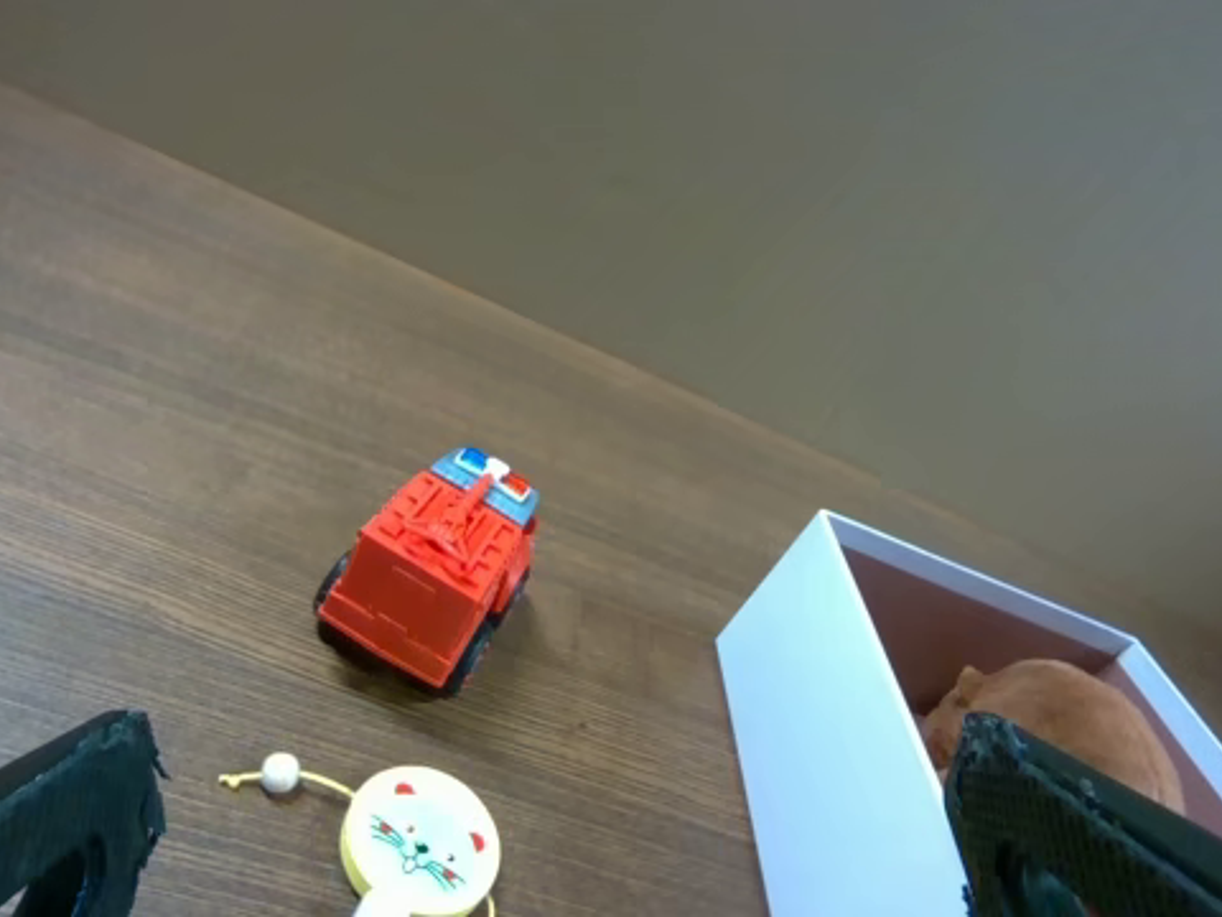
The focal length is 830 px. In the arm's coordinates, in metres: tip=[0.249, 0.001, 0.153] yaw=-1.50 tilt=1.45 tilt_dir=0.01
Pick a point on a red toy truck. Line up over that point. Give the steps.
Red toy truck: pixel (421, 587)
Where the gripper would land: below the image
Offset right in the image ≈ 0.004 m
Offset up in the image ≈ 0.141 m
Image right, in the arm's axes = (cos(yaw), sin(yaw)) = (cos(-1.50), sin(-1.50)) = (0.071, -0.997)
Image up, in the arm's axes = (-sin(yaw), cos(yaw)) = (0.997, 0.071)
Move = offset right * image right + offset up * image up = 0.004 * (0.071, -0.997) + 0.141 * (0.997, 0.071) = (0.141, 0.006) m
Goal = tip + move = (0.249, 0.001) + (0.141, 0.006) = (0.390, 0.007) m
Distance to move = sqrt(0.141^2 + 0.006^2) = 0.141 m
Lined up already (within 0.02 m)? 0.141 >= 0.02, so no
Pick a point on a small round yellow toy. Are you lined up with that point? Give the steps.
Small round yellow toy: pixel (416, 829)
Where the gripper would land: below the image
Offset right in the image ≈ 0.027 m
Offset up in the image ≈ 0.089 m
Image right, in the arm's axes = (cos(yaw), sin(yaw)) = (cos(-1.50), sin(-1.50)) = (0.071, -0.997)
Image up, in the arm's axes = (-sin(yaw), cos(yaw)) = (0.997, 0.071)
Move = offset right * image right + offset up * image up = 0.027 * (0.071, -0.997) + 0.089 * (0.997, 0.071) = (0.091, -0.021) m
Goal = tip + move = (0.249, 0.001) + (0.091, -0.021) = (0.340, -0.020) m
Distance to move = sqrt(0.091^2 + (-0.021)^2) = 0.093 m
Lined up (within 0.02 m)? 0.093 >= 0.02, so no
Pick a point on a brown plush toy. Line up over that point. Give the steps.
Brown plush toy: pixel (1060, 704)
Where the gripper would land: below the image
Offset right in the image ≈ 0.276 m
Offset up in the image ≈ 0.171 m
Image right, in the arm's axes = (cos(yaw), sin(yaw)) = (cos(-1.50), sin(-1.50)) = (0.071, -0.997)
Image up, in the arm's axes = (-sin(yaw), cos(yaw)) = (0.997, 0.071)
Move = offset right * image right + offset up * image up = 0.276 * (0.071, -0.997) + 0.171 * (0.997, 0.071) = (0.190, -0.263) m
Goal = tip + move = (0.249, 0.001) + (0.190, -0.263) = (0.439, -0.262) m
Distance to move = sqrt(0.190^2 + (-0.263)^2) = 0.324 m
Lined up already (within 0.02 m)? 0.324 >= 0.02, so no
